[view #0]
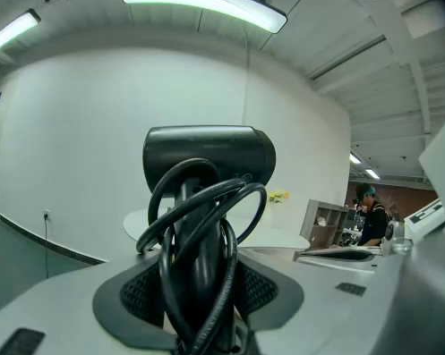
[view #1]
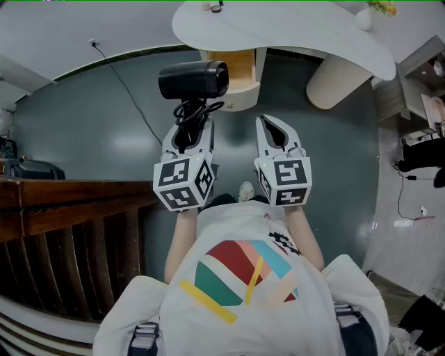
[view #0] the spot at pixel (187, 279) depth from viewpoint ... 77 millimeters
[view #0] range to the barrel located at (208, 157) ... 115 millimeters
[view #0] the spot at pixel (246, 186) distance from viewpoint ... 106 millimeters
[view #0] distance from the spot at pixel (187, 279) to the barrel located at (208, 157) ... 97 millimeters
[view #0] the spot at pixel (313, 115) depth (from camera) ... 1489 millimeters
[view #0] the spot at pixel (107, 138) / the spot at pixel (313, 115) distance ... 2195 millimeters
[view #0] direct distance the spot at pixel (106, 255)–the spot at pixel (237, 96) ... 1929 millimeters
